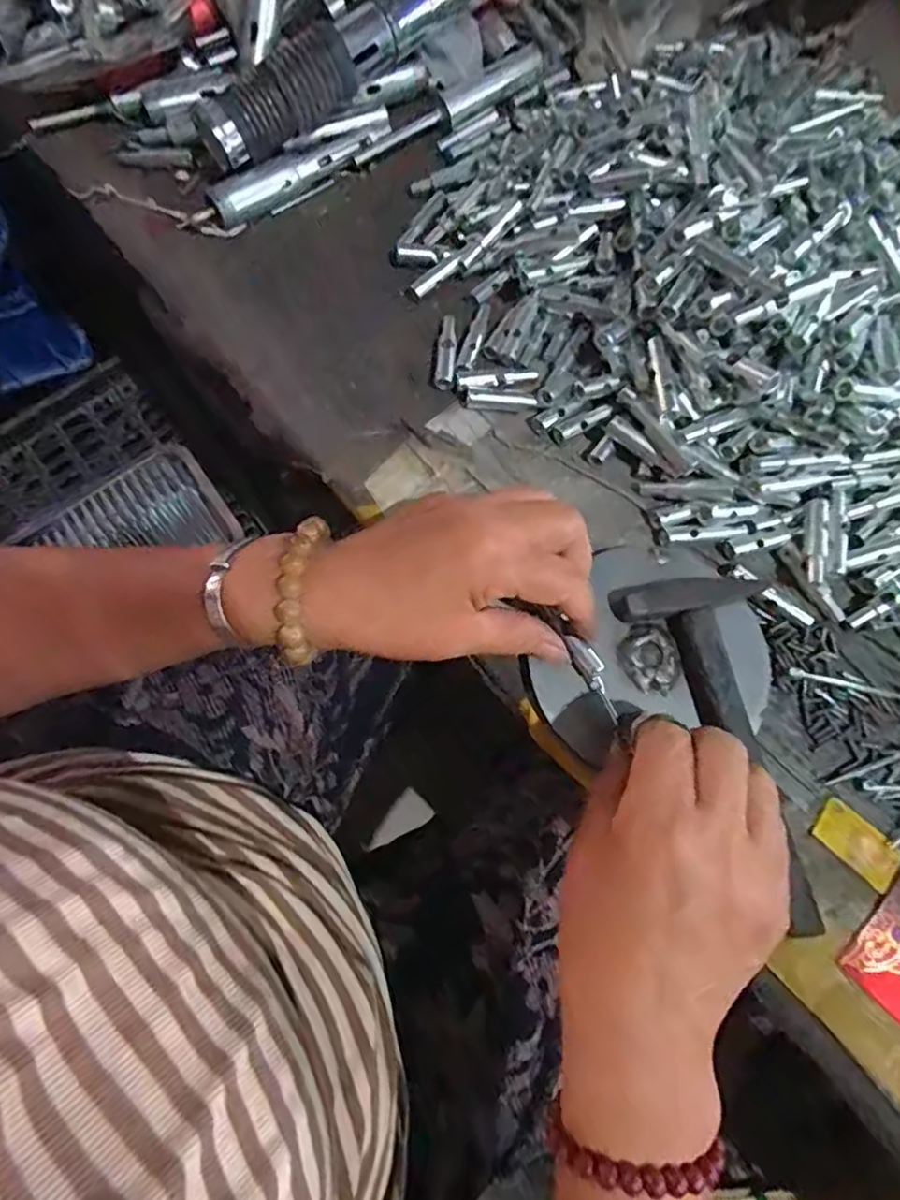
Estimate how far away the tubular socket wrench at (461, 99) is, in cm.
43.8
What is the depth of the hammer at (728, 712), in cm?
31.5
